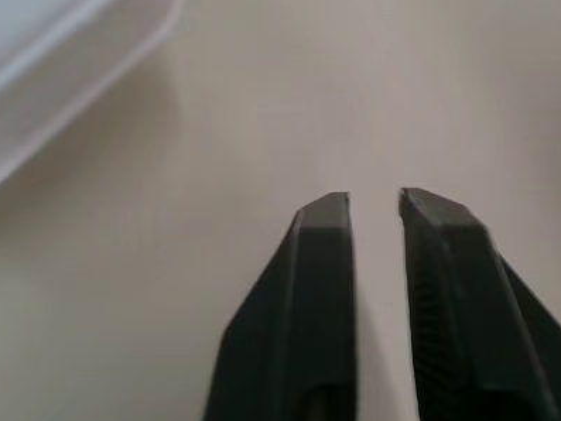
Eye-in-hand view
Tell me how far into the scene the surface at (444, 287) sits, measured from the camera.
About 6.5 cm.
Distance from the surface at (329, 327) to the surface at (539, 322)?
About 2.4 cm.
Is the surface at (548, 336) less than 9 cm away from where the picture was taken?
Yep.
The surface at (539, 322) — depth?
About 6.2 cm.
